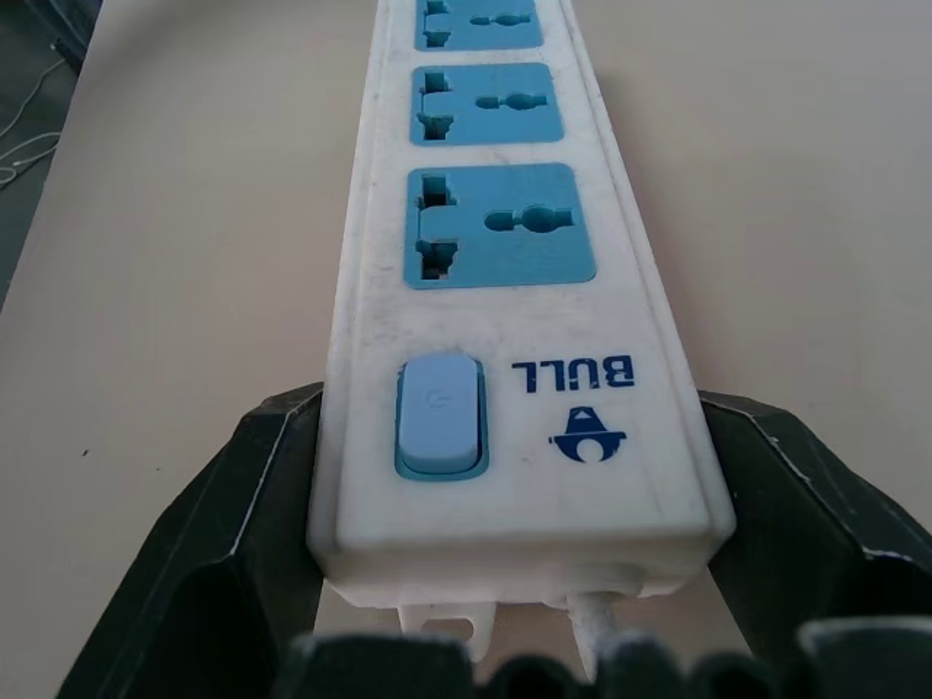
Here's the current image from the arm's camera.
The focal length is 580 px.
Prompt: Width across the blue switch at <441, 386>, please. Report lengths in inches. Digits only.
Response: 0.5

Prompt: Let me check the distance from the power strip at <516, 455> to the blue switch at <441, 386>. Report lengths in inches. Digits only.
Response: 0.5

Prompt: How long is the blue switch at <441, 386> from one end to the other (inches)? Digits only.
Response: 0.7

